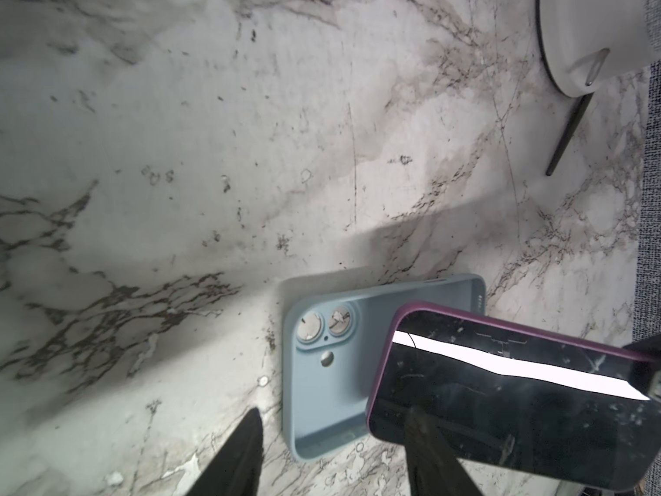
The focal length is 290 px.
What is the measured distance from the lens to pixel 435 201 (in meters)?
0.183

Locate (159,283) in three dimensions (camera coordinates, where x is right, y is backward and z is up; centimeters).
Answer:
(-6.3, -10.7, -1.2)

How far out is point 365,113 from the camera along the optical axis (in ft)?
0.494

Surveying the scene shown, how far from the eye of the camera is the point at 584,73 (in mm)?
228

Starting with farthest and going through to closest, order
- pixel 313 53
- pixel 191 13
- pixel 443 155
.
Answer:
pixel 443 155, pixel 313 53, pixel 191 13

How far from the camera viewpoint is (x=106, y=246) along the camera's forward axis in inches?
3.87

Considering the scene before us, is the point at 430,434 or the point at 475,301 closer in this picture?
the point at 430,434

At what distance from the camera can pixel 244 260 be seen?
0.123 metres

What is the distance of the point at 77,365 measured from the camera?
0.314 ft

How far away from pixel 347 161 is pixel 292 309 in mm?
72

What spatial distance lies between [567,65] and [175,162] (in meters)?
0.285

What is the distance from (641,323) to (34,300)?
28.87 inches

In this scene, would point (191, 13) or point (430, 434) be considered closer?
point (430, 434)

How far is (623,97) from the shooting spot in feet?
1.093

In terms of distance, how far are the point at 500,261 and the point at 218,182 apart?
0.694 feet

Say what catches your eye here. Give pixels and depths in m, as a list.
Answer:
- case [332, 389]: 0.151 m
- phone [513, 399]: 0.136 m

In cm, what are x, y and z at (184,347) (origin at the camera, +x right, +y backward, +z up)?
(-5.7, -11.3, -3.7)

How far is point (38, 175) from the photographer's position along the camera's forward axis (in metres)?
0.089
